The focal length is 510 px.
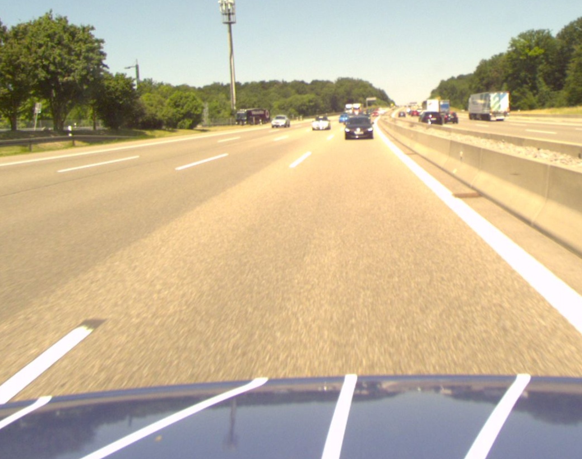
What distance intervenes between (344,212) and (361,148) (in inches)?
629

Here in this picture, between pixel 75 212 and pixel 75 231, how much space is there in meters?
1.78

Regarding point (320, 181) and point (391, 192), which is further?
point (320, 181)

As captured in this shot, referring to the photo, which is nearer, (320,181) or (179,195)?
(179,195)

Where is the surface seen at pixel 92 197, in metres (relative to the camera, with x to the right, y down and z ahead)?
(-4.18, -0.79, 11.70)

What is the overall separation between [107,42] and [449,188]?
4062 cm

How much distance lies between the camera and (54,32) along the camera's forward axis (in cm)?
4727

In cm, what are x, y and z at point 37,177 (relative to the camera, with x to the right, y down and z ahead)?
(-748, -172, 1641)

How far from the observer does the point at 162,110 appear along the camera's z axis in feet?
199

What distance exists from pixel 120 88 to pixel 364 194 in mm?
43970

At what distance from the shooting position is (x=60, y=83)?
136 ft

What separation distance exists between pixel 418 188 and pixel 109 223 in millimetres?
6144

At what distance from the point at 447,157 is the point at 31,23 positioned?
3785 centimetres

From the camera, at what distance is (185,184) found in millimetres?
13304

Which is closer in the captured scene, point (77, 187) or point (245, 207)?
point (245, 207)

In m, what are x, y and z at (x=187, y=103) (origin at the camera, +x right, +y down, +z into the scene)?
(-13.89, -17.55, 70.41)

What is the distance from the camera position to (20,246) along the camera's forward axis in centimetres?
755

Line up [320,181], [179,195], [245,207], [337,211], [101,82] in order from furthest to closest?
1. [101,82]
2. [320,181]
3. [179,195]
4. [245,207]
5. [337,211]

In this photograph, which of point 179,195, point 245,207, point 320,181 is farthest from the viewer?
point 320,181

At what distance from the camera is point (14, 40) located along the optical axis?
131 feet

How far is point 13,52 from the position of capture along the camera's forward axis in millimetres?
36552

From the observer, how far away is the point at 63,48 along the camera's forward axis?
41435mm

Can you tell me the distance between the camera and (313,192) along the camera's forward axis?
1119 cm
